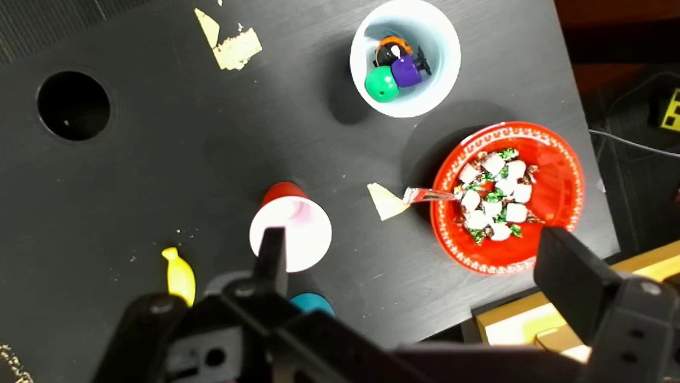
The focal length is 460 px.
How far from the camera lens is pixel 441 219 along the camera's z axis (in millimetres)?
514

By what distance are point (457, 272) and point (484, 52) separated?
0.27 metres

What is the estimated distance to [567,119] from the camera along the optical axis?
560mm

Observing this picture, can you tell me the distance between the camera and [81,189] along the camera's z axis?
50.0cm

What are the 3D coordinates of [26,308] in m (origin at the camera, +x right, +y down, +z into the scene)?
(-0.365, 0.137, 0.525)

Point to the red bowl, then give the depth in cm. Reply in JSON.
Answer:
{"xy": [552, 192], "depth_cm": 54.5}

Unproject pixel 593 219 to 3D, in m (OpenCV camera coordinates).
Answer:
(0.320, 0.035, 0.599)

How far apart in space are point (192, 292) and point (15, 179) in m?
0.23

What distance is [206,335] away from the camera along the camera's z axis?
0.361 feet

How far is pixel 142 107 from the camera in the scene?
48.7 cm

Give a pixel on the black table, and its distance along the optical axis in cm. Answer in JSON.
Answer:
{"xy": [155, 176], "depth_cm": 50.8}

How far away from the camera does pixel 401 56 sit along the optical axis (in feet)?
1.44

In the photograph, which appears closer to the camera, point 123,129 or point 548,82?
point 123,129

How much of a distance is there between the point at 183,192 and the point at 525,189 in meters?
0.40

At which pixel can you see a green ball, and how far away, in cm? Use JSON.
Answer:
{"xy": [382, 84], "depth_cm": 43.5}

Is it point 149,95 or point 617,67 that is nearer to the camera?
point 149,95

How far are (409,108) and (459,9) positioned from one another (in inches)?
6.51

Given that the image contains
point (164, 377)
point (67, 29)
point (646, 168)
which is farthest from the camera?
point (646, 168)

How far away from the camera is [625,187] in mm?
1478

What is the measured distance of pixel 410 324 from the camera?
1.969 ft
